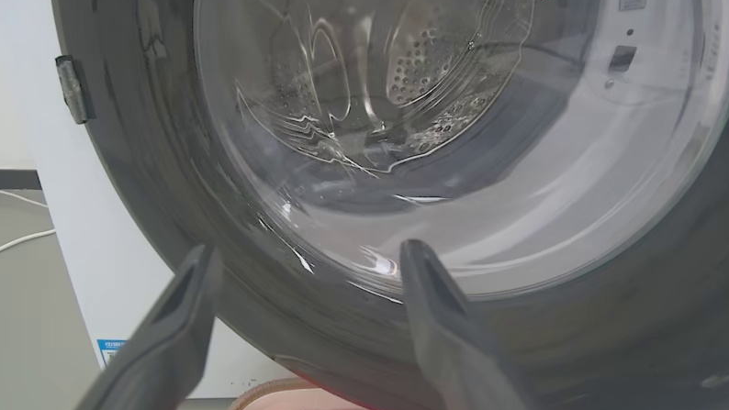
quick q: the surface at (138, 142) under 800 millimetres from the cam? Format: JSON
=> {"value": true}
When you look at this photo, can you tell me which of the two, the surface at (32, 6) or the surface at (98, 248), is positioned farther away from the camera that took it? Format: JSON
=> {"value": "surface at (98, 248)"}
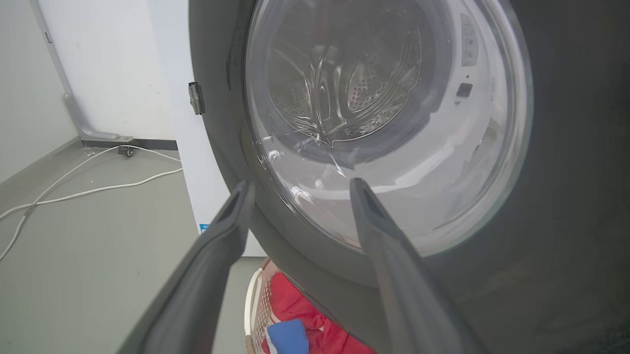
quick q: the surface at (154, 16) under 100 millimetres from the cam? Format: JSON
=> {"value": false}
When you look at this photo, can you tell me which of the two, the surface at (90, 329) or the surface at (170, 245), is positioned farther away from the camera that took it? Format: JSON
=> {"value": "surface at (170, 245)"}
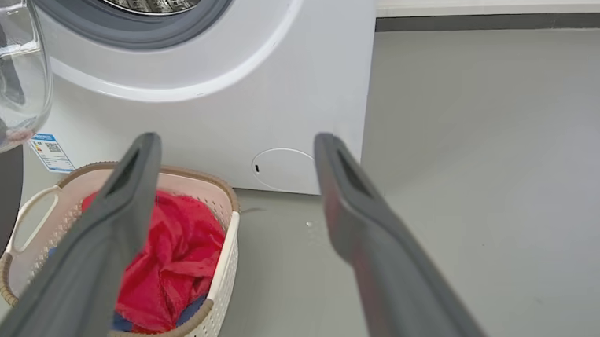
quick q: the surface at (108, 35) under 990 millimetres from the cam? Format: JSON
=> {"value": true}
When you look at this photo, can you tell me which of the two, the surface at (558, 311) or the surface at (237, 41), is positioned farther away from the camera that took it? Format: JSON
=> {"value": "surface at (558, 311)"}
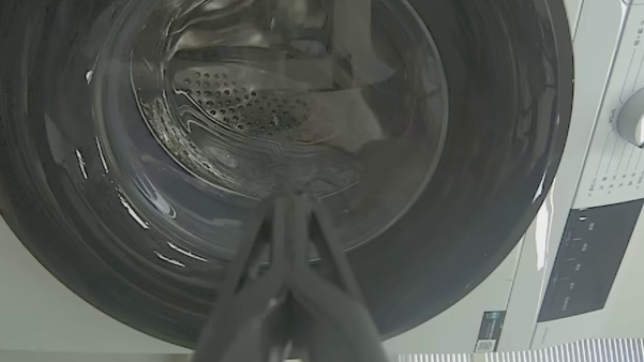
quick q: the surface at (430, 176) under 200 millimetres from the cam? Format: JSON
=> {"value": false}
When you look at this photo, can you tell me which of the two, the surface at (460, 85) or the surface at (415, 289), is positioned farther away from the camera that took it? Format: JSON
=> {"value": "surface at (415, 289)"}
